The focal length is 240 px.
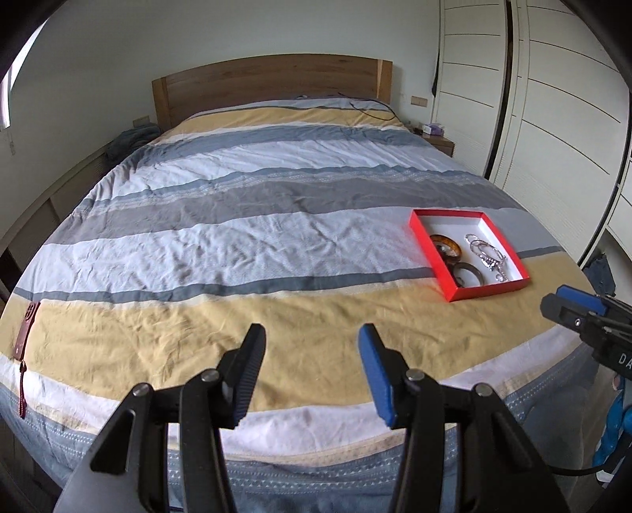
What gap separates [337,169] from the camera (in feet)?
2.244

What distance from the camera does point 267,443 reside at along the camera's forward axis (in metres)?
0.196

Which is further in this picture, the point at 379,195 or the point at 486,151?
the point at 486,151

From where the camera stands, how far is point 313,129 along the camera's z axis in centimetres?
109.3

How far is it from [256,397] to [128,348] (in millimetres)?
212

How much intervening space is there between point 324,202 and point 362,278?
9.05 inches

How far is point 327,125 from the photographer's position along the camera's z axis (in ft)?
3.863

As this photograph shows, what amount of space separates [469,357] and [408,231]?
0.906ft

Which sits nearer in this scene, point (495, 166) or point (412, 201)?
point (412, 201)

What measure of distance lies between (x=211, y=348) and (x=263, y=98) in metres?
1.796

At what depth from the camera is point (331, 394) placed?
9.57 inches

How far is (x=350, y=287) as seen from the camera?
362 millimetres

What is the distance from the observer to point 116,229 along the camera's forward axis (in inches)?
18.71

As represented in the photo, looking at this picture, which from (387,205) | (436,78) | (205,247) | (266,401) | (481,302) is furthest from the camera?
(436,78)

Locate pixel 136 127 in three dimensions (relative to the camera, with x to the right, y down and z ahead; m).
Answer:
(-1.446, -1.138, 1.356)

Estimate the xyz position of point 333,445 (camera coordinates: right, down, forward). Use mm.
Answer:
(22, 183, 198)

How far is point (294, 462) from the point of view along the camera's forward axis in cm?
18.0
